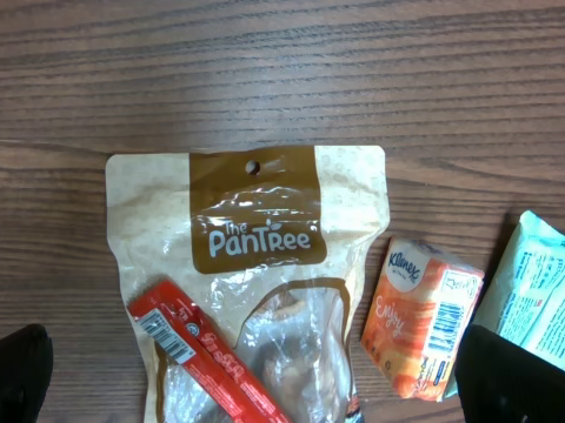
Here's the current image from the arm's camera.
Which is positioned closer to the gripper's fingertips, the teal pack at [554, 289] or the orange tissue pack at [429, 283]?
The orange tissue pack.
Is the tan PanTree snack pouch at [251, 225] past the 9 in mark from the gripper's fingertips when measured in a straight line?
No.
